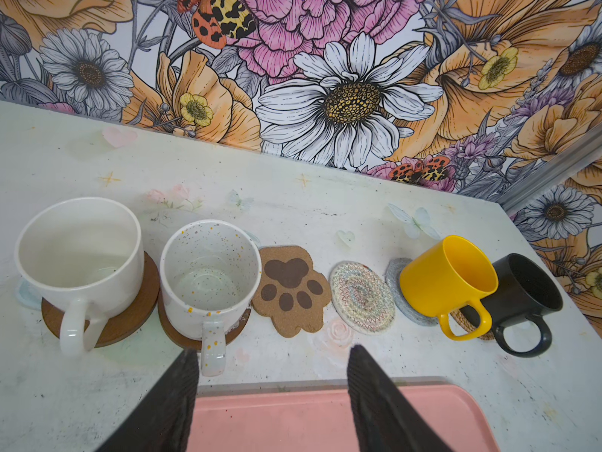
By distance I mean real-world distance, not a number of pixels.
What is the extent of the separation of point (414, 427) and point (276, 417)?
0.250m

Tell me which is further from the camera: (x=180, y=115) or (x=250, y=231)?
(x=180, y=115)

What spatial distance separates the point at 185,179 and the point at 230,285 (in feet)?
0.648

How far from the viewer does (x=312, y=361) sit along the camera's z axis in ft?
1.039

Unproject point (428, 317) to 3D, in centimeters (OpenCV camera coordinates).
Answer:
(19.4, 13.1, 41.9)

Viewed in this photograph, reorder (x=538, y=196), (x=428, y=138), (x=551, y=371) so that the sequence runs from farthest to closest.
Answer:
(x=538, y=196), (x=428, y=138), (x=551, y=371)

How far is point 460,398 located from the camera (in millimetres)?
361

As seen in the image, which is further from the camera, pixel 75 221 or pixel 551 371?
pixel 551 371

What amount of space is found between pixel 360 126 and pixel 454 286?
1.066 ft

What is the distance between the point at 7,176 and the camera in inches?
11.45

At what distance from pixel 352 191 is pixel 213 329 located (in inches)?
16.06

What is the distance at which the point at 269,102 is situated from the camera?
457 mm

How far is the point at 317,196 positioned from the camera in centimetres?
49.3

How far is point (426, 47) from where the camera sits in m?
0.431

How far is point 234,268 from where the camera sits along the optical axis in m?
0.294

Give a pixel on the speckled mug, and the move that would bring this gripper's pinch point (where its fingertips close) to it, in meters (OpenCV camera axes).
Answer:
[209,274], offset (-0.102, 0.007, 0.208)

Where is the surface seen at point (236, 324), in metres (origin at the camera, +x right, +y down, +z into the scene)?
(-0.076, 0.107, 0.292)

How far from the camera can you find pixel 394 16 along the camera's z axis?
389mm
